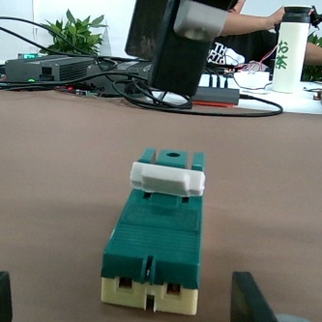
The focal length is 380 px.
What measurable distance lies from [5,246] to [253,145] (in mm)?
321

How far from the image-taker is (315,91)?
0.999m

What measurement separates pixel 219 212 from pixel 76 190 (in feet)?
0.375

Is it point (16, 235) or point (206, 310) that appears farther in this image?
point (16, 235)

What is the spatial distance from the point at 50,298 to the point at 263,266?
11.7 centimetres

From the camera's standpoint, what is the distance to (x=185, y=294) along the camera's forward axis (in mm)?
166

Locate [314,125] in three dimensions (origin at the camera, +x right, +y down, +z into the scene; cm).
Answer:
(23.5, -5.5, 57.8)

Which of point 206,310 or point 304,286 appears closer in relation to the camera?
point 206,310

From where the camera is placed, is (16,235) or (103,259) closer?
(103,259)

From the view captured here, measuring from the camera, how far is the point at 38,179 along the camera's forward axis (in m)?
0.316

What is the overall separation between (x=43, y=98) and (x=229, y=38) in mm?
1278

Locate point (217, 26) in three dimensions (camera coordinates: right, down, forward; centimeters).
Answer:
(2.9, -6.9, 19.3)

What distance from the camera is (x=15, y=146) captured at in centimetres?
39.7

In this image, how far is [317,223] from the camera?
0.268m

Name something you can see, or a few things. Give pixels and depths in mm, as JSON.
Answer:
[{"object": "white handle", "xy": [168, 178], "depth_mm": 190}, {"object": "switch", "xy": [155, 237], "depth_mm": 179}]

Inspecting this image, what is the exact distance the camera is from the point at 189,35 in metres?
0.200

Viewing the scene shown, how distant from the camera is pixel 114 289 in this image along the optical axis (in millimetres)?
171

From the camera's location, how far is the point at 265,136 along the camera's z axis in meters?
0.499
